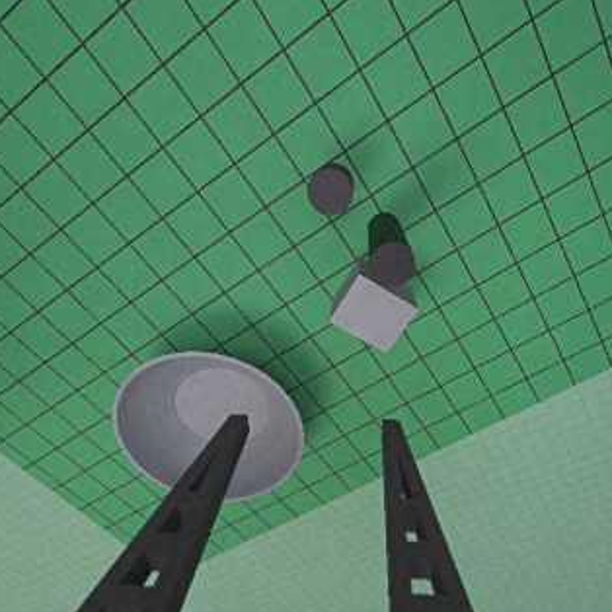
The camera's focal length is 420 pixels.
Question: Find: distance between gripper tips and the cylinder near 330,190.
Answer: Approx. 15.1 cm.

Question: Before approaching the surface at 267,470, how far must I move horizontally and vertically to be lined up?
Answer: 6.3 cm left, 16.9 cm down.

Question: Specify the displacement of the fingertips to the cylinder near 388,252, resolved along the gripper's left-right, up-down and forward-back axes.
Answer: 2.3 cm right, 1.5 cm up, 10.8 cm forward.

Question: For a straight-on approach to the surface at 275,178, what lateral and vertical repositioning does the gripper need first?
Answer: 4.2 cm left, 3.9 cm up.

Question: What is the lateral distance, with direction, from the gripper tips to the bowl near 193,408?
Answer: 11.9 cm left.

